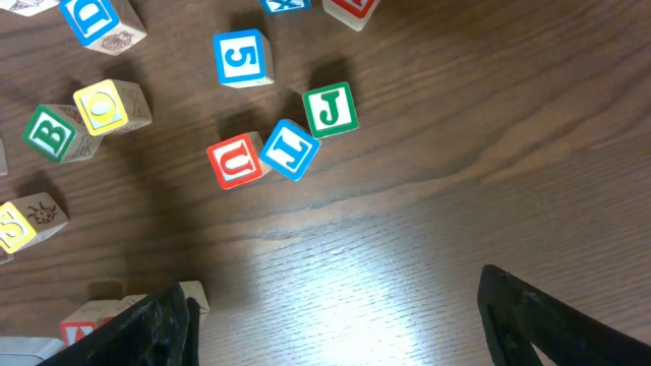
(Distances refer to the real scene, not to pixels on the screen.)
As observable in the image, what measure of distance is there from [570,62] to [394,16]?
12.4 centimetres

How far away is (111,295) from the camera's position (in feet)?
0.899

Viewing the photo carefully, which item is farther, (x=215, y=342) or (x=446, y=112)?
(x=215, y=342)

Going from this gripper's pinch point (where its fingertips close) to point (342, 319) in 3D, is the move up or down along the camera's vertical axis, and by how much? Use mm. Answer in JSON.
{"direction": "down", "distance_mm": 77}

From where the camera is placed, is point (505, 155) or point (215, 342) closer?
point (505, 155)

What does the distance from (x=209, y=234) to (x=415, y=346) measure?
0.622ft

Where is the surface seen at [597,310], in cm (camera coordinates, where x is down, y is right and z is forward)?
(10.0, 21.4, 25.4)

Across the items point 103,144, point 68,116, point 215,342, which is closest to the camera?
point 68,116

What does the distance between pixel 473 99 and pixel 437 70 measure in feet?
0.106

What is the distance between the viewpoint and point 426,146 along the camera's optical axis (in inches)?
9.36

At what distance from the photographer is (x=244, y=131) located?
24.2 centimetres

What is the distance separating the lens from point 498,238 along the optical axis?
0.248 m

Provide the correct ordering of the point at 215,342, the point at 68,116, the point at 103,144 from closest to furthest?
the point at 68,116 → the point at 103,144 → the point at 215,342

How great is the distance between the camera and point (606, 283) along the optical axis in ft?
0.819

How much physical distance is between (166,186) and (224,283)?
89mm

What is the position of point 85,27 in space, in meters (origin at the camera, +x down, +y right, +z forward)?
(-0.096, -0.148, 0.204)

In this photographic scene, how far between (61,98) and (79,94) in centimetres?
5.1

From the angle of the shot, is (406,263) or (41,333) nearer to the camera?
(406,263)

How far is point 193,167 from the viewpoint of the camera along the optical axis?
0.249 metres

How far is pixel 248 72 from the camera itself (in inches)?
8.03

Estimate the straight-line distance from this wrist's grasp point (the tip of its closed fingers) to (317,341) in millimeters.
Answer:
202

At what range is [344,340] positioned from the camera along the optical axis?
270 millimetres

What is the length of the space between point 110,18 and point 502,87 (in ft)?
0.855

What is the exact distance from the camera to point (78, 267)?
271 mm

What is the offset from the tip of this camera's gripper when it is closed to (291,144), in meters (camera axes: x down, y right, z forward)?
(-0.058, -0.020, 0.117)

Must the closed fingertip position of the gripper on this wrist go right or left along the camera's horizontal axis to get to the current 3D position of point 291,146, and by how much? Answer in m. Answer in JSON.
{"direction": "left", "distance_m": 0.020}

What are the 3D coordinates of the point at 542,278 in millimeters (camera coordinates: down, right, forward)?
(74, 169, 251)
